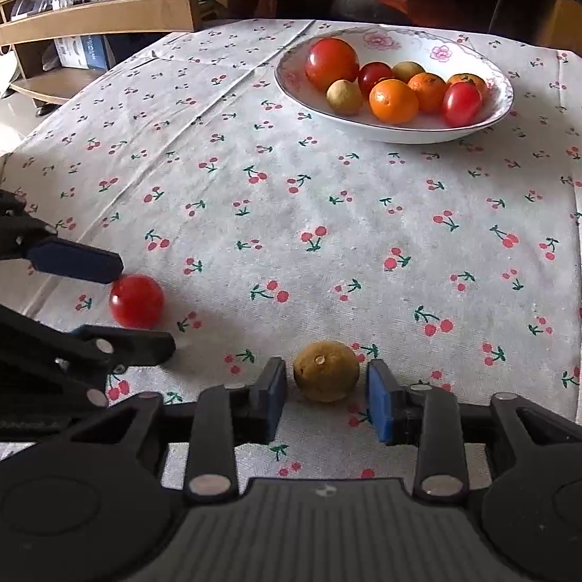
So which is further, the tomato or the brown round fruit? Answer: the tomato
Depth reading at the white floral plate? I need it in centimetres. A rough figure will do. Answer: roughly 25 cm
